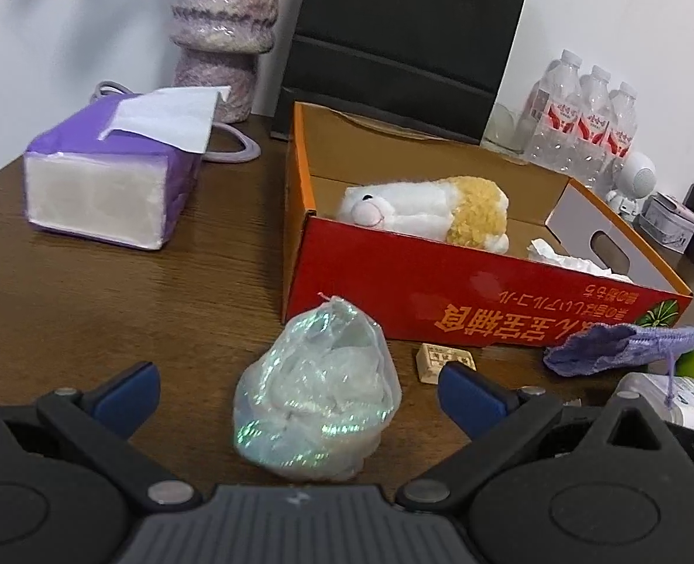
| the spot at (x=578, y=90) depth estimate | 0.540 m |
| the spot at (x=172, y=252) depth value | 0.265 m |
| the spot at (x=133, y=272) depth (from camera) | 0.238 m |
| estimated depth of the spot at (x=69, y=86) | 0.529 m |
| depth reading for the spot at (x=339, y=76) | 0.462 m |
